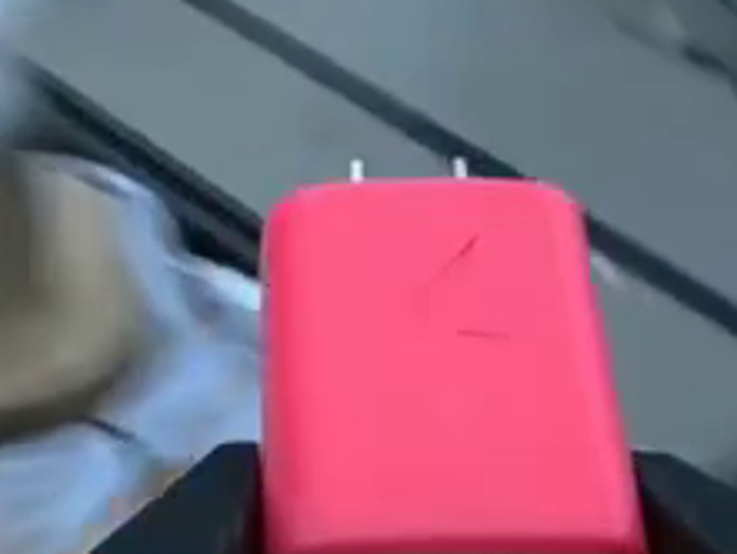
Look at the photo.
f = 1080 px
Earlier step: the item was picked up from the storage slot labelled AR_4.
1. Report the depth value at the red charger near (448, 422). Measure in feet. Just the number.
0.3
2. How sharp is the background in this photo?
Blurry, with little fine detail
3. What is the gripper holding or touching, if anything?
It is holding a pinkish-red plug-in charger with two metal prongs.
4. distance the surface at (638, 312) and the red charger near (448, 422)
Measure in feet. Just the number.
5.0
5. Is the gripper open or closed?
The gripper is closed around an object.
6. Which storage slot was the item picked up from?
Slot AR_4
